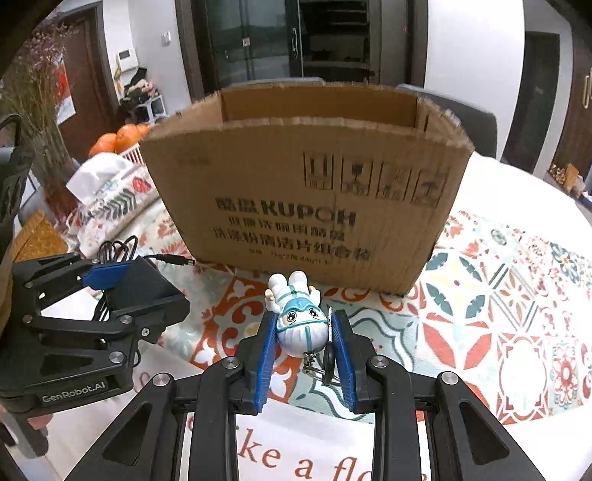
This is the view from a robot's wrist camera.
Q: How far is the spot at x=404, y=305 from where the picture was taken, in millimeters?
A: That's 194 mm.
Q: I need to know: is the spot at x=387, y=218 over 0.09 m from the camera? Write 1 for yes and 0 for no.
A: 1
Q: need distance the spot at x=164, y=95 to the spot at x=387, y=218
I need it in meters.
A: I get 2.06 m.
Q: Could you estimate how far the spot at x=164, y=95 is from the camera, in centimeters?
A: Depth: 142 cm.
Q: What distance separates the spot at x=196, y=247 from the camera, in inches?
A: Close to 9 in.
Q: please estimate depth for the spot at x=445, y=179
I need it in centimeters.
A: The camera is 11 cm from the spot at x=445, y=179.
